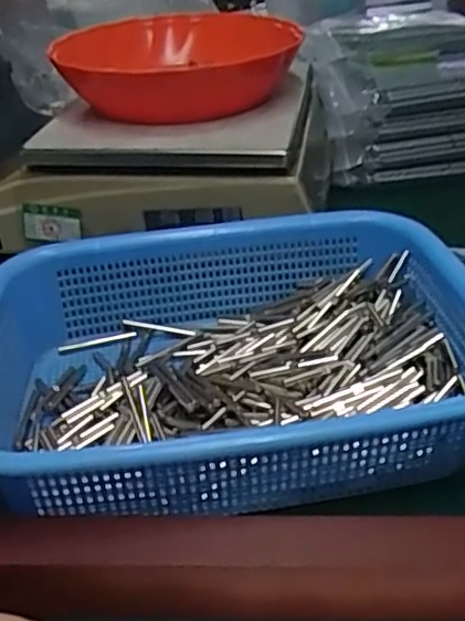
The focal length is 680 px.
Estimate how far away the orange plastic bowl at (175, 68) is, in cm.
59.8
